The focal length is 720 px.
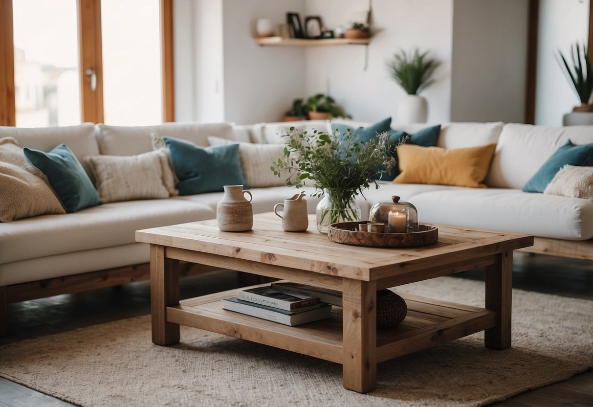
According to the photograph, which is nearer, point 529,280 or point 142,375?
point 142,375

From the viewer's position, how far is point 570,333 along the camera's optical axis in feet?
9.79

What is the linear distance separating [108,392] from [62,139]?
6.54 ft

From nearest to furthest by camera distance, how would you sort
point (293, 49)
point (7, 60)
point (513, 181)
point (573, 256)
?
point (573, 256) → point (513, 181) → point (7, 60) → point (293, 49)

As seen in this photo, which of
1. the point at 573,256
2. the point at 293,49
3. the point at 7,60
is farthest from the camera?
the point at 293,49

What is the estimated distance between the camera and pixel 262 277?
3.71 meters

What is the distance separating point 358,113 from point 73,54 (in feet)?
8.17

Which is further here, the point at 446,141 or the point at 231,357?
the point at 446,141

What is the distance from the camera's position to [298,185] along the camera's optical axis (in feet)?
9.04

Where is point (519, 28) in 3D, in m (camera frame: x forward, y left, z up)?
(6.55, -2.02, 1.58)

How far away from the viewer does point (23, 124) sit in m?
5.39

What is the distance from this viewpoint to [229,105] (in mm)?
6176

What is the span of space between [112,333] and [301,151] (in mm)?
1113

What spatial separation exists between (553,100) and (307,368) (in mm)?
4847

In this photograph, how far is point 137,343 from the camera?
2898 mm

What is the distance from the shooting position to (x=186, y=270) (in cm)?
356

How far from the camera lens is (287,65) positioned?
262 inches

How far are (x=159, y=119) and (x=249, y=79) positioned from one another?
853mm

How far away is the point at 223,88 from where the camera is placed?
6.11m

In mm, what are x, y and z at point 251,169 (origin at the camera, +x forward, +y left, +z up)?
(4570, 288, 215)

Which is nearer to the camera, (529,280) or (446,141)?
(529,280)

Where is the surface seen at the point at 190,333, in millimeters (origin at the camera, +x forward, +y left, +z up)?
(3051, 446, -550)

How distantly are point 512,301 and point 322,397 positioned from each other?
159 centimetres
